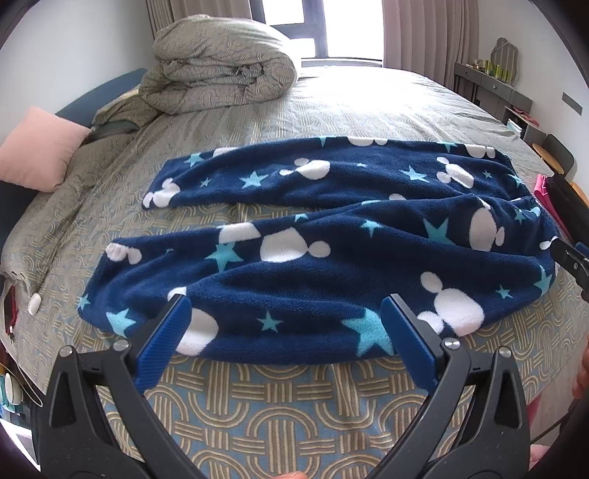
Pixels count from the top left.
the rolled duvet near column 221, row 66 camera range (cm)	62.3
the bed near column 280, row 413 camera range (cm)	15.9
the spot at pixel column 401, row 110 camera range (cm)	55.9
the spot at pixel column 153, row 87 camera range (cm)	64.6
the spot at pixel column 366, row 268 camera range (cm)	23.8
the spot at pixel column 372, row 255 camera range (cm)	24.2
